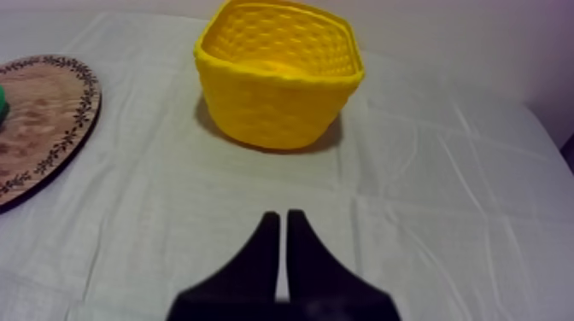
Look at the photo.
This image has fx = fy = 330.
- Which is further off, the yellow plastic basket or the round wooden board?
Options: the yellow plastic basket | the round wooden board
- the round wooden board
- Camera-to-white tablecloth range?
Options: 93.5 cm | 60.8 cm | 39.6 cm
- 39.6 cm
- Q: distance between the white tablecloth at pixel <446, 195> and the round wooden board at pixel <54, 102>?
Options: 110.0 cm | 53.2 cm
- 53.2 cm
